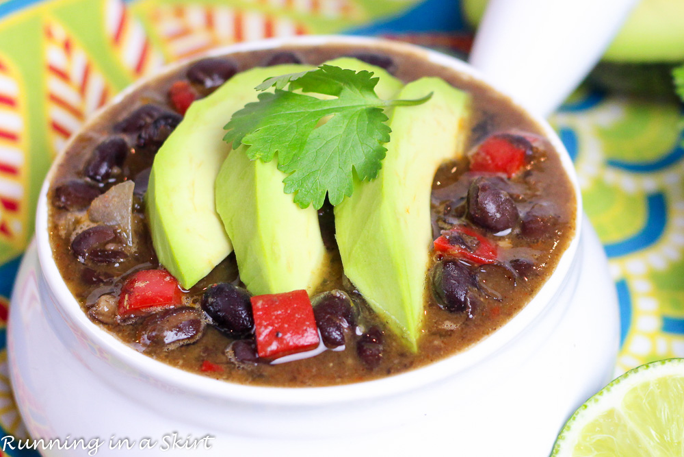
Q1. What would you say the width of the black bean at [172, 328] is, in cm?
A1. 0.8 cm

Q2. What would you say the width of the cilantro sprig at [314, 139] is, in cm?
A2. 2.8 cm

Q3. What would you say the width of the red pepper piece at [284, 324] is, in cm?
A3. 1.2 cm

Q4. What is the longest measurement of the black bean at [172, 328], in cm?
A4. 1.3 cm

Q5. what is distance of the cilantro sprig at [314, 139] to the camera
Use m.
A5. 0.210 m

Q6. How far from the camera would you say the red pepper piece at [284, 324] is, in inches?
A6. 7.5 in

